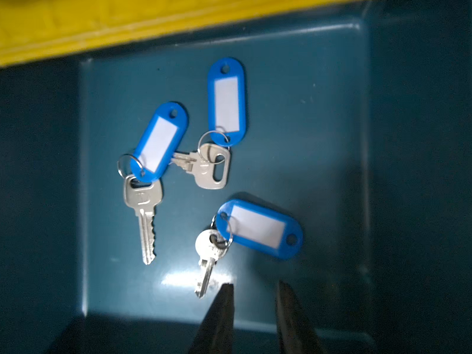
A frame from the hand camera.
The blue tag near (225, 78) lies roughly 4 inches from the fingertips.
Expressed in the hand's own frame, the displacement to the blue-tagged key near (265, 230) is 0 inches to the right, 0 inches up and 1 inch forward.
